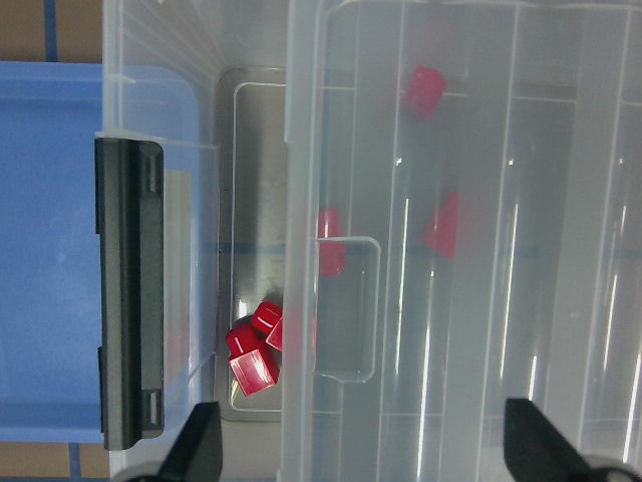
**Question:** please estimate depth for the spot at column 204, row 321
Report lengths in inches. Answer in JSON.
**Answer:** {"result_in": 16.2}

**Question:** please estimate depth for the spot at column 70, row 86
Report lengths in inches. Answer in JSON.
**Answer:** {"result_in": 15.2}

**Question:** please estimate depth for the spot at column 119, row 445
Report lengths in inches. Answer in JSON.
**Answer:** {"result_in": 10.5}

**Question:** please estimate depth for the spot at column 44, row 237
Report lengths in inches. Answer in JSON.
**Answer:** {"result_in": 16.7}

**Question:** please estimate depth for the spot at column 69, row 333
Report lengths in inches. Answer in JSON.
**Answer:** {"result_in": 17.2}

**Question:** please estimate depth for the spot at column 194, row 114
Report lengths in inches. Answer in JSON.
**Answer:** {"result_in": 14.5}

